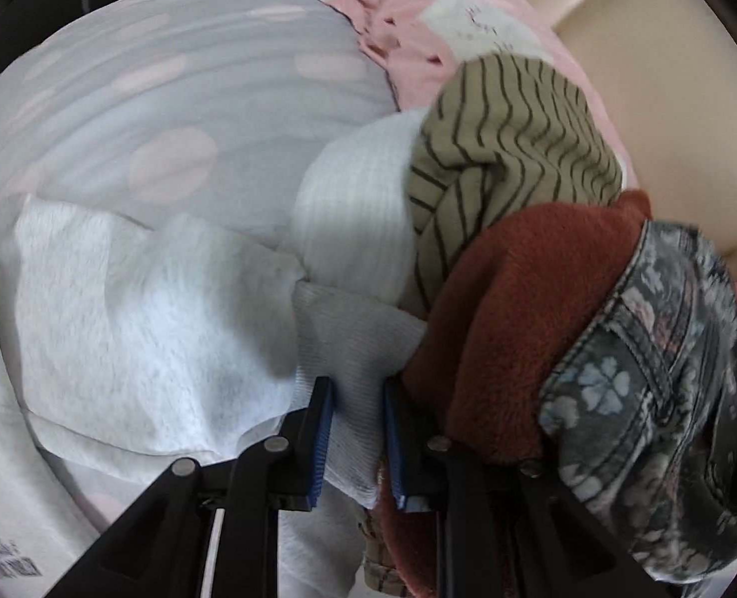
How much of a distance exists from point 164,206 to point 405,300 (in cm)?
17.1

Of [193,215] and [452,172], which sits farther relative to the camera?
[193,215]

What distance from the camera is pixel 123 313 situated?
131mm

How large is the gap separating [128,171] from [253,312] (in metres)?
0.167

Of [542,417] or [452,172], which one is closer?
[542,417]

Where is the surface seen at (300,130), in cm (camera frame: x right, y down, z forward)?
(-5.3, -13.4, 21.1)

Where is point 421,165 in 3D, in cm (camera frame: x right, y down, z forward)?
(2.5, -6.3, 13.4)

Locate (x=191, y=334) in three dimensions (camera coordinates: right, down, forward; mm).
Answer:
(-85, 17, 130)

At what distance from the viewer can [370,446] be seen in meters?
0.108

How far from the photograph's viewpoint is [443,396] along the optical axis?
98 millimetres

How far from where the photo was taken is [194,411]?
5.29 inches

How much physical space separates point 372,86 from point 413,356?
26.7 cm

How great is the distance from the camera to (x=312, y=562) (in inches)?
5.64

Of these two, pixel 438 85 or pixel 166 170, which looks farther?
pixel 438 85

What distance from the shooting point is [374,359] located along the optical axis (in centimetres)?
11.2

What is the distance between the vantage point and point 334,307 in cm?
12.3

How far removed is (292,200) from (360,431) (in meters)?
0.154

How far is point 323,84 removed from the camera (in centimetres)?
23.0

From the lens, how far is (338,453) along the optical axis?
113 mm

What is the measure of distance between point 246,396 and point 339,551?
12.5 centimetres

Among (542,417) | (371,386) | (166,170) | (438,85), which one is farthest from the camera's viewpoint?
(438,85)

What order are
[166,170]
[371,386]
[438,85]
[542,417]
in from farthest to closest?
[438,85] → [166,170] → [371,386] → [542,417]
